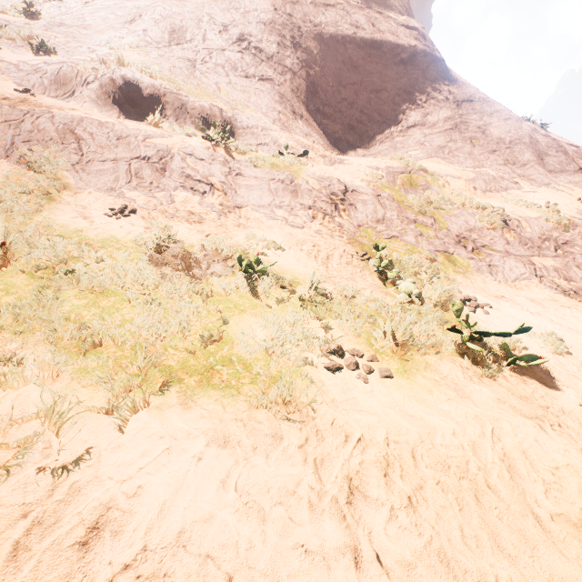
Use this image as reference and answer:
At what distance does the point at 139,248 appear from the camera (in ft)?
15.1

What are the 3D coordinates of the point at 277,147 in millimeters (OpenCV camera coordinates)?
(-429, -4660, 9469)

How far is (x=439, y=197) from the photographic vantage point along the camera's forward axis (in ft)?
29.5

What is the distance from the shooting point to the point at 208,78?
10672 millimetres

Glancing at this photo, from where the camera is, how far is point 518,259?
7.93 metres

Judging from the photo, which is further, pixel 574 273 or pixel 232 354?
pixel 574 273

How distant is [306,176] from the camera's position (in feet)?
24.9

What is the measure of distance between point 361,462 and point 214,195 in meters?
5.79

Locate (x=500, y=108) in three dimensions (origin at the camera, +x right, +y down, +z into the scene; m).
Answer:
(10.67, -9.28, 14.81)

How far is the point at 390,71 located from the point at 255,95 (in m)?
8.01

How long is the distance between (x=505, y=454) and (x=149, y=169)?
7280 mm

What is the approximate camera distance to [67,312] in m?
2.84

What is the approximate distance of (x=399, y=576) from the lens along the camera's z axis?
4.95 feet

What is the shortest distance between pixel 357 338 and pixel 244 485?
231cm

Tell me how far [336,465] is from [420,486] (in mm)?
593

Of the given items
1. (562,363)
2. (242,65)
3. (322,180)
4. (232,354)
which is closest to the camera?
(232,354)

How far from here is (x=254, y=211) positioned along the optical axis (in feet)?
21.0

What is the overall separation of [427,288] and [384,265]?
0.99m

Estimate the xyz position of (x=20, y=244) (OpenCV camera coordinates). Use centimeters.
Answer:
(-351, -61, 378)

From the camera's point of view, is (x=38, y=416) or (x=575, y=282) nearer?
(x=38, y=416)

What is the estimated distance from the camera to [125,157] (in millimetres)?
6230

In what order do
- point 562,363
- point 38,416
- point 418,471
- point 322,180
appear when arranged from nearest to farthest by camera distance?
point 38,416
point 418,471
point 562,363
point 322,180

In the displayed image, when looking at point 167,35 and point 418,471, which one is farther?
point 167,35
